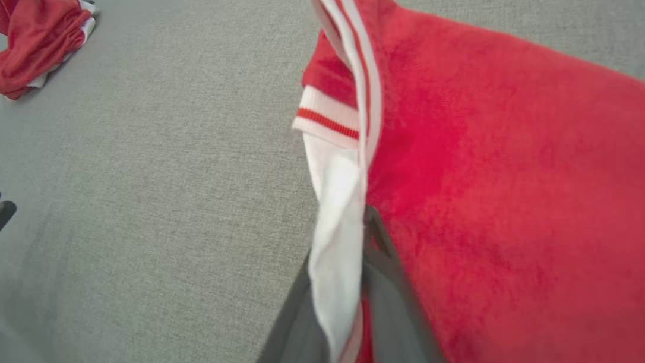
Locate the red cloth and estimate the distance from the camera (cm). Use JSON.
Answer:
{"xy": [524, 215], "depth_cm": 11.8}

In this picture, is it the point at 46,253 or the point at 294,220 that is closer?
the point at 294,220

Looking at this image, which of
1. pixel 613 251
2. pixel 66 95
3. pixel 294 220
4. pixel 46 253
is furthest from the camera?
pixel 66 95

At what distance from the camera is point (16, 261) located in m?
0.26

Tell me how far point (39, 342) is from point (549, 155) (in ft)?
1.16

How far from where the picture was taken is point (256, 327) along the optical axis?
0.488 feet

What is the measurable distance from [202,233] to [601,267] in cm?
20.9

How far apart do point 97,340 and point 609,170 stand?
12.12 inches

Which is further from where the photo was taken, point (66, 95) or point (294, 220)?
point (66, 95)

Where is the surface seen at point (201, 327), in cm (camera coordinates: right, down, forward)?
(-7.0, 8.5, 16.9)

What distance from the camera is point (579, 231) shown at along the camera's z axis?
0.11 m

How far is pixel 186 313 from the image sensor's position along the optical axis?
0.18m

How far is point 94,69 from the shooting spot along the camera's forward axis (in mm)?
344

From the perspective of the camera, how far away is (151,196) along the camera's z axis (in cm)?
22.3

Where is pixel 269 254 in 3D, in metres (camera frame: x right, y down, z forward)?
(-0.030, 0.041, 0.163)

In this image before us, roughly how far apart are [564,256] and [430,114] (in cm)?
8.3

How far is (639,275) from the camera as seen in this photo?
96 millimetres

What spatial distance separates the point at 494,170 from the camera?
12.7cm
